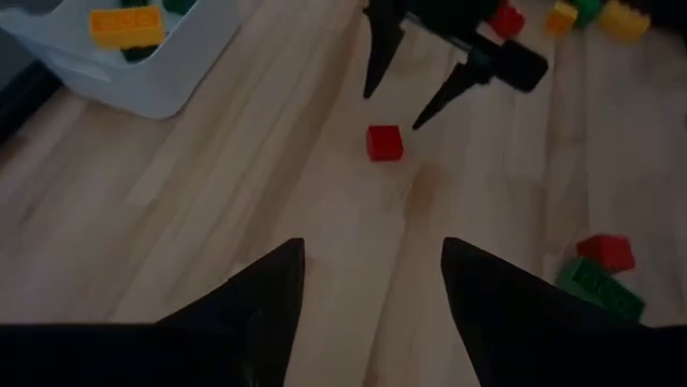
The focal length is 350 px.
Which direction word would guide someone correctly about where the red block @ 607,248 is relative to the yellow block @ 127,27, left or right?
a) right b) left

a)

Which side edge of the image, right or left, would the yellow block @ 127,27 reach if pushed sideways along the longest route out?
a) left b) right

b)

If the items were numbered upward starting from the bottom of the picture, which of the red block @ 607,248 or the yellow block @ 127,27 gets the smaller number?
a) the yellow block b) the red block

b)

